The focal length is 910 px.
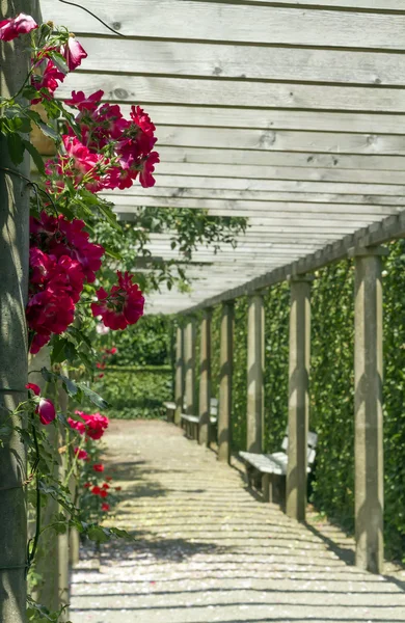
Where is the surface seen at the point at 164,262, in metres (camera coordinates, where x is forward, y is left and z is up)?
(8.79, 0.37, 0.48)

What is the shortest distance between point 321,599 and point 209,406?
31.7 feet

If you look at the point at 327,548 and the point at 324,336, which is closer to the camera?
the point at 327,548

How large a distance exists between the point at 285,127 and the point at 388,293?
3366mm

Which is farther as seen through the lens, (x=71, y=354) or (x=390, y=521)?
(x=390, y=521)

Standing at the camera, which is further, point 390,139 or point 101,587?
point 101,587

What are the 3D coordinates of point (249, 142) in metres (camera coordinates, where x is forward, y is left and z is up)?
(4.80, -0.25, 0.89)

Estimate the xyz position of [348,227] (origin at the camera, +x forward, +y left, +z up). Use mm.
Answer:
(7145, -1148, 658)

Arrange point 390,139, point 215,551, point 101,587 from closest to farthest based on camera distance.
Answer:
point 390,139 < point 101,587 < point 215,551

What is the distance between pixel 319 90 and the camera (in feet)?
13.6

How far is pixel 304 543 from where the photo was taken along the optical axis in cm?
805

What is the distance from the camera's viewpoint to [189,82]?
158 inches

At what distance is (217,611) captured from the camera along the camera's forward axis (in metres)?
5.84

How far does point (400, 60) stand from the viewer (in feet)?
12.6

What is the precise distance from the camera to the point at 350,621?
558 centimetres

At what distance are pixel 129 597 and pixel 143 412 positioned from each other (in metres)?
17.4

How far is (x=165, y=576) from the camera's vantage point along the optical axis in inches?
270

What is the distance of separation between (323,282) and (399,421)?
2.74m

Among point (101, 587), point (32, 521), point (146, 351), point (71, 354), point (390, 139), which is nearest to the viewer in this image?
point (71, 354)

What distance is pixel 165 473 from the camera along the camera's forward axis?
1285cm

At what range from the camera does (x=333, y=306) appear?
9367mm

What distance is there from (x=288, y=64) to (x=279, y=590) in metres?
3.95

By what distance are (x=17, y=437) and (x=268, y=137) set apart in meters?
3.43
